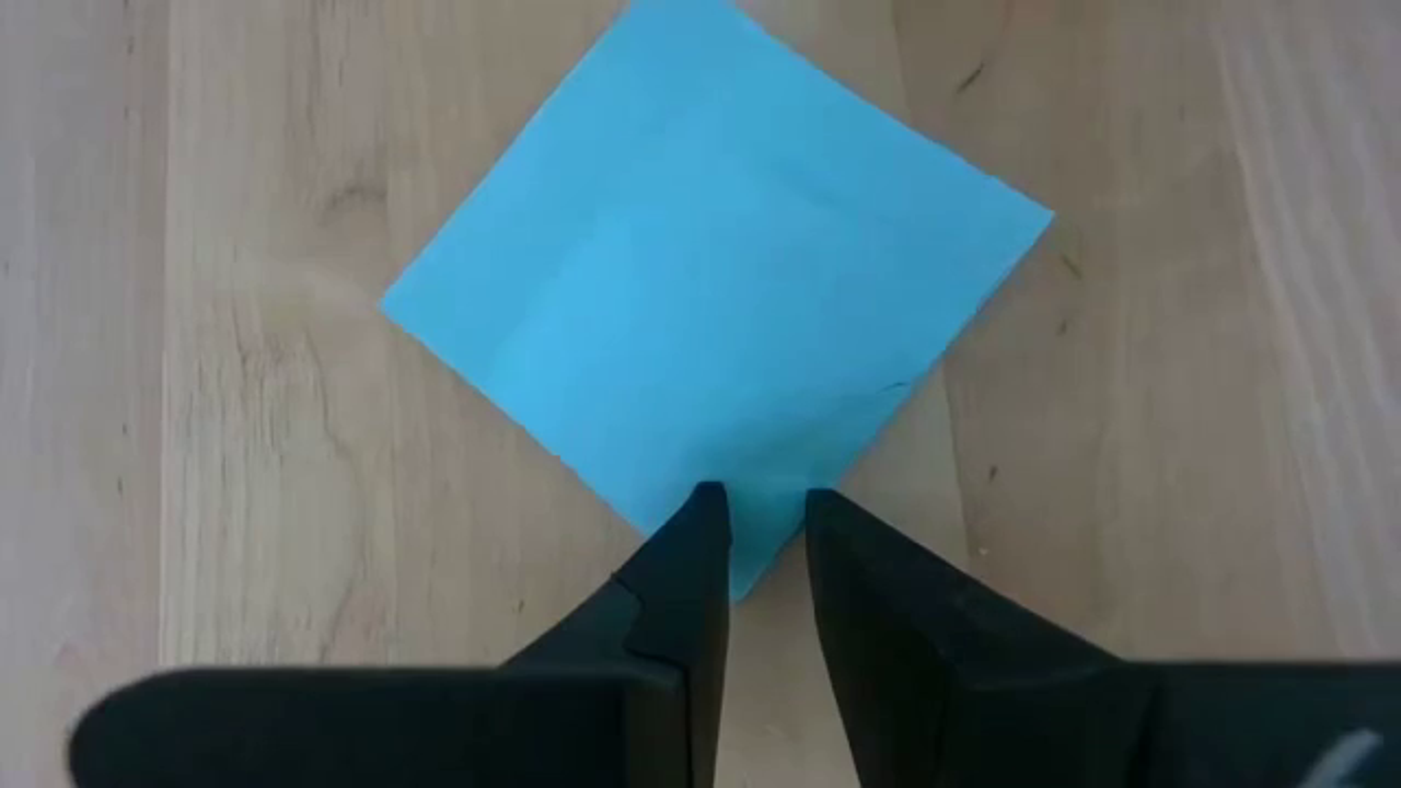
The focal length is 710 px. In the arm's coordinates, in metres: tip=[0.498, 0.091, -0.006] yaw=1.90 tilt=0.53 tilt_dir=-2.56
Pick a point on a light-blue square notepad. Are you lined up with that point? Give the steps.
Light-blue square notepad: at (716, 261)
Where the gripper would land: (771, 524)
Error right in the picture ≈ -0.006 m
Error up in the picture ≈ 0.038 m
Picture right, in the arm's axes = (cos(yaw), sin(yaw)) = (cos(1.90), sin(1.90)) = (-0.323, 0.946)
Picture up, in the arm's axes = (-sin(yaw), cos(yaw)) = (-0.946, -0.323)
Move = error right × picture right + error up × picture up = -0.006 × (-0.323, 0.946) + 0.038 × (-0.946, -0.323) = (-0.034, -0.018) m
Target = tip + move = (0.498, 0.091) + (-0.034, -0.018) = (0.464, 0.073) m
Distance to move = √((-0.034)² + (-0.018)²) = 0.038 m
Lined up (within 0.02 m)? 0.038 ≥ 0.02, so no
